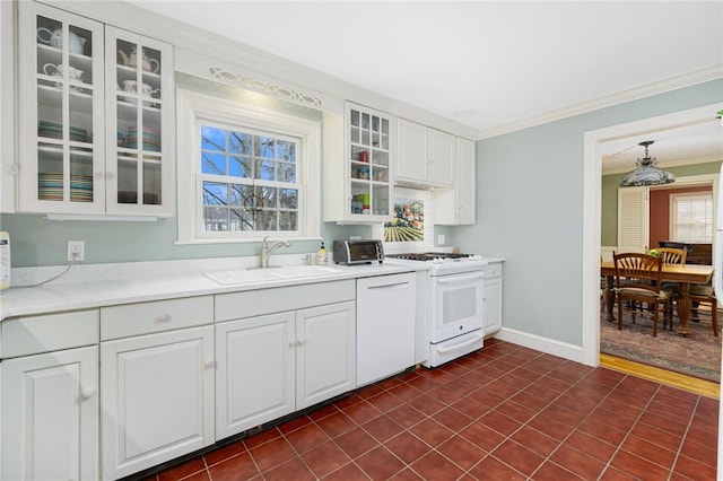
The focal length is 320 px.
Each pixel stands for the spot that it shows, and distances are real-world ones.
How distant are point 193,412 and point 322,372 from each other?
0.76 metres

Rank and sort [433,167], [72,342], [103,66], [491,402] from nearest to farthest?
[72,342] → [103,66] → [491,402] → [433,167]

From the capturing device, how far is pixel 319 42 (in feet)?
6.64

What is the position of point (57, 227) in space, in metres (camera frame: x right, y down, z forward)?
(-1.67, -0.07, 1.76)

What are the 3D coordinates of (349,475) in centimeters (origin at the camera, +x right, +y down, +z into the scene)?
(-6, 115, 157)

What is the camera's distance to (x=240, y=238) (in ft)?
8.01

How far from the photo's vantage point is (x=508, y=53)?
2129mm

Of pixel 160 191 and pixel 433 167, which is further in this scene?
pixel 433 167

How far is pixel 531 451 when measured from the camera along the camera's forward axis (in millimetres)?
1759

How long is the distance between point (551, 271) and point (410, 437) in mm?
2230

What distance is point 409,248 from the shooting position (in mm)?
3617

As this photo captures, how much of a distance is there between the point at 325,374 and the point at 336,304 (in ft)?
1.52

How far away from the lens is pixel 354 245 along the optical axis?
107 inches

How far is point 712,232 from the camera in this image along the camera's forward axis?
561cm

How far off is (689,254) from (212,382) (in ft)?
24.7

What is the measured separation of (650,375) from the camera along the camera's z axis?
106 inches

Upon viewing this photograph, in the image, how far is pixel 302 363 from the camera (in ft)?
6.62

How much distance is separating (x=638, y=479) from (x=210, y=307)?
2283mm

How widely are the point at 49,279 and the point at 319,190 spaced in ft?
5.98

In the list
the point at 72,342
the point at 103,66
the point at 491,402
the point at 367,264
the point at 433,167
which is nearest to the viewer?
the point at 72,342

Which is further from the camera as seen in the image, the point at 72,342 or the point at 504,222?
the point at 504,222

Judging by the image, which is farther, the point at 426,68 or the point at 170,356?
the point at 426,68

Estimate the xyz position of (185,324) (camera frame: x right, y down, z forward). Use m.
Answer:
(-0.88, 0.42, 1.61)
